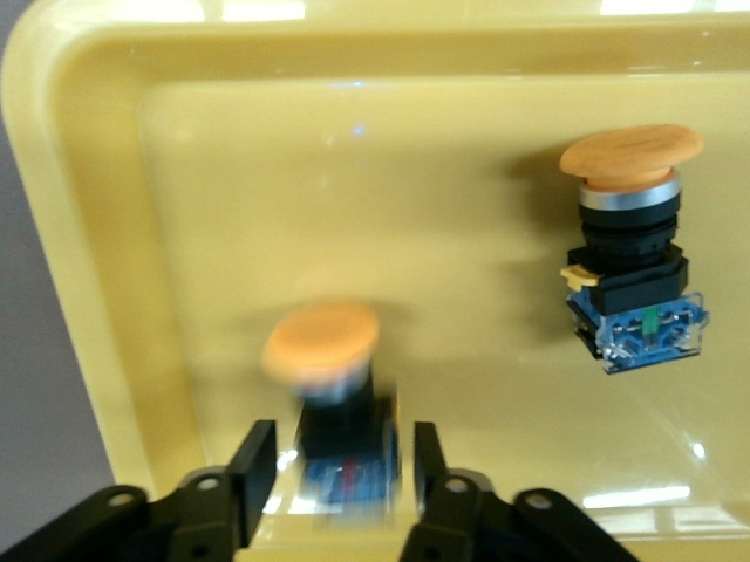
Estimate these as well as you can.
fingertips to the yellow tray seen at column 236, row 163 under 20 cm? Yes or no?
yes

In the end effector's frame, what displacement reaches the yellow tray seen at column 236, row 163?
left by 4.0 cm; up by 10.2 cm; forward by 1.0 cm

